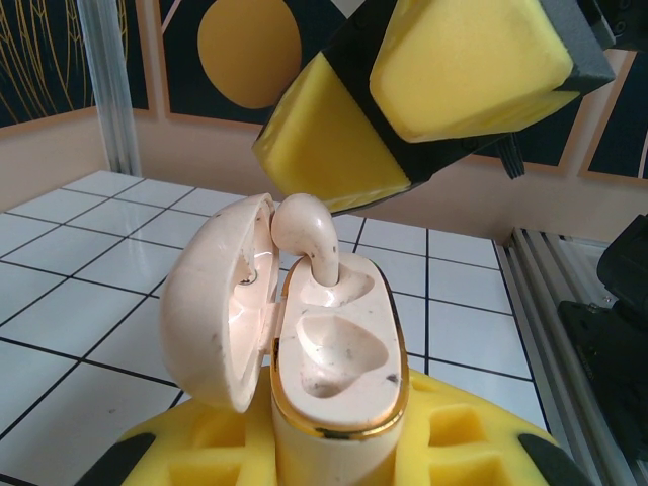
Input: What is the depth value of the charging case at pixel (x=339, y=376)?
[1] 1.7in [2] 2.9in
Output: [2] 2.9in
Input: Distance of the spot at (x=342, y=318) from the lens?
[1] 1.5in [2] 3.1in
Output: [2] 3.1in
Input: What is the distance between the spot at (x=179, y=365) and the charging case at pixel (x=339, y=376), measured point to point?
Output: 1.1in
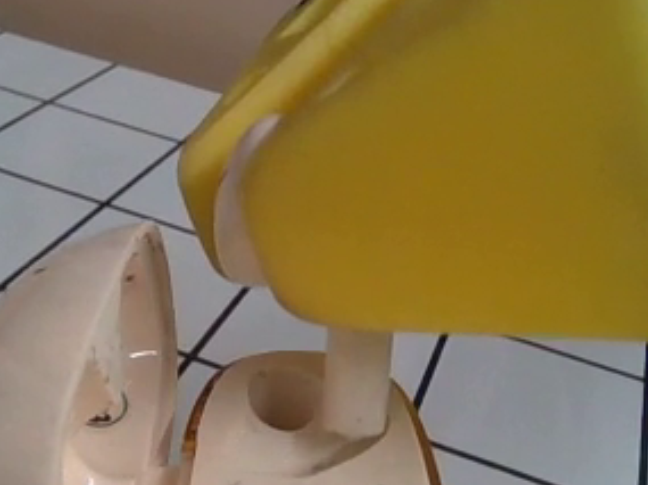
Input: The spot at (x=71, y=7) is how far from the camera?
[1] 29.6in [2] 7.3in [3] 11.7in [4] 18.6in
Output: [1] 29.6in
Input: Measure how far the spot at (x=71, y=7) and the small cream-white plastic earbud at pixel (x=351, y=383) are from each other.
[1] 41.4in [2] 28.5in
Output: [2] 28.5in
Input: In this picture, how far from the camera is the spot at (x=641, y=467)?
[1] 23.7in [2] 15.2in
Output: [2] 15.2in
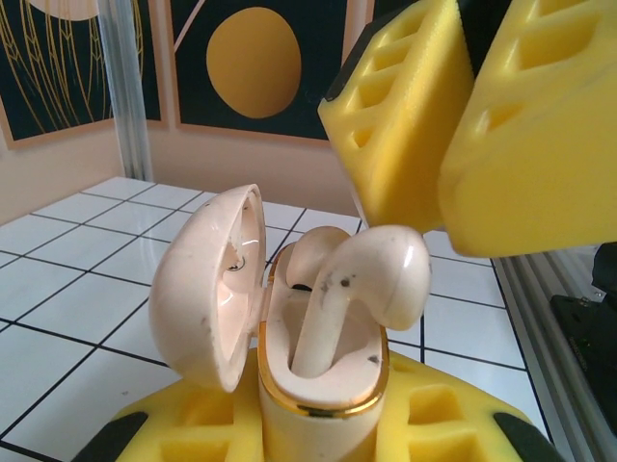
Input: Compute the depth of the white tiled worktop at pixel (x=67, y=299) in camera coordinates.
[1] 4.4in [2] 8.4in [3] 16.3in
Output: [3] 16.3in
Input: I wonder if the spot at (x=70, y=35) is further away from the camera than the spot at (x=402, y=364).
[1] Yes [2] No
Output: [1] Yes
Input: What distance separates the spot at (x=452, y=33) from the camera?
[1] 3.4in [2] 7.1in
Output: [1] 3.4in
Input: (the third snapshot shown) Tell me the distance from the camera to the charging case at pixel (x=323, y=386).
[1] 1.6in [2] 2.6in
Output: [2] 2.6in
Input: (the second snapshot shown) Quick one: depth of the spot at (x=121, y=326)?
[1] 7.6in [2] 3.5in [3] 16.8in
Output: [2] 3.5in
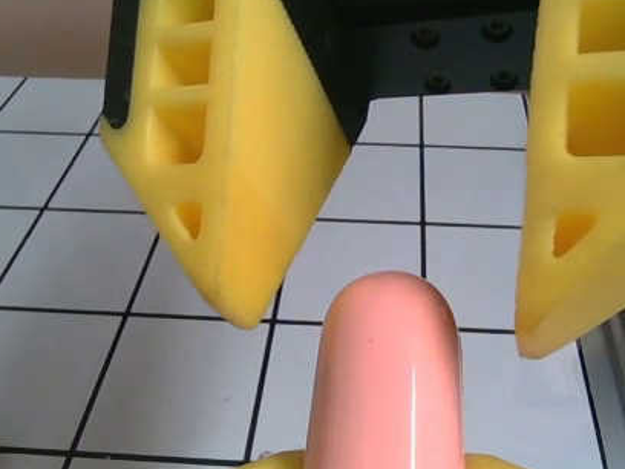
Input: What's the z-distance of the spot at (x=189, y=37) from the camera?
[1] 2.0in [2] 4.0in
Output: [2] 4.0in
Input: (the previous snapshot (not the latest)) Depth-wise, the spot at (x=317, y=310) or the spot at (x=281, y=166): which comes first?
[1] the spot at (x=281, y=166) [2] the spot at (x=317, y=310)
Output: [2] the spot at (x=317, y=310)
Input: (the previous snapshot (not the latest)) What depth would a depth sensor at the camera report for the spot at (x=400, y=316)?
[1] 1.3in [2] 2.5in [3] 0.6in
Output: [2] 2.5in
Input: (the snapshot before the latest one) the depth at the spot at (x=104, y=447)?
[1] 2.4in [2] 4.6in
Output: [1] 2.4in
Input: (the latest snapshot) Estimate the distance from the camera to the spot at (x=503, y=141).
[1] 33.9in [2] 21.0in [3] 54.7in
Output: [2] 21.0in
